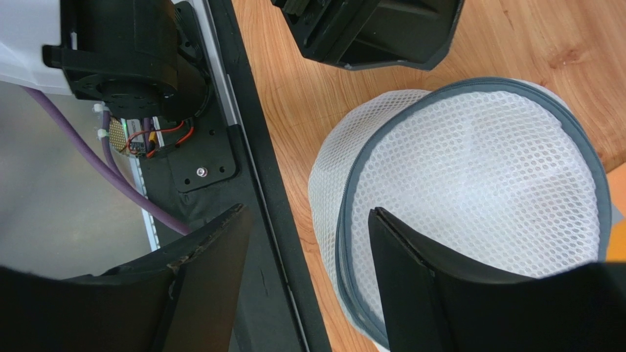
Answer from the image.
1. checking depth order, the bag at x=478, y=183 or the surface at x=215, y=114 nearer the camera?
the bag at x=478, y=183
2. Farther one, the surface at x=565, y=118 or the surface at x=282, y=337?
the surface at x=282, y=337
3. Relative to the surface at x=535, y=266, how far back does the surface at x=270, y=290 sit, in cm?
12.9 centimetres
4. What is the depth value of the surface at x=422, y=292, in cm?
7.5 centimetres
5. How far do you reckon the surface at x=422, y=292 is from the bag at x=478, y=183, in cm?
13.5 centimetres
